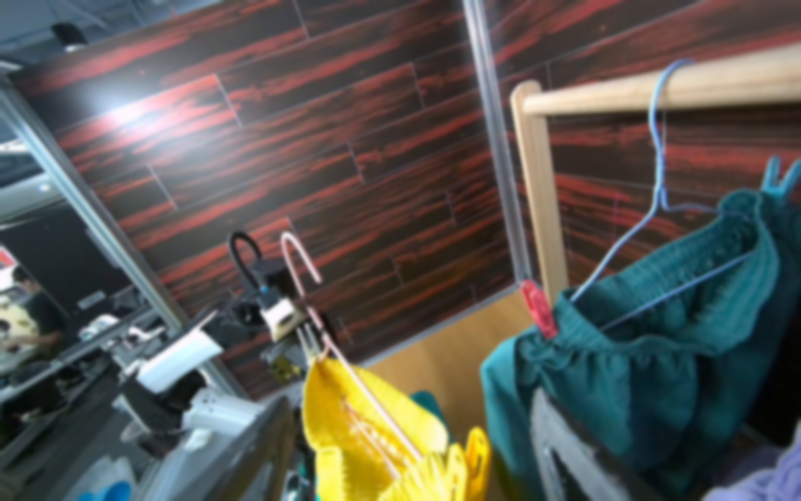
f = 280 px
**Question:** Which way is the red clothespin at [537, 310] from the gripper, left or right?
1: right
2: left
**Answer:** 1

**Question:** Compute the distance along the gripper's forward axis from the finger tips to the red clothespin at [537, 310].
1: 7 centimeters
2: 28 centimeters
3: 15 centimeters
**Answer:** 3

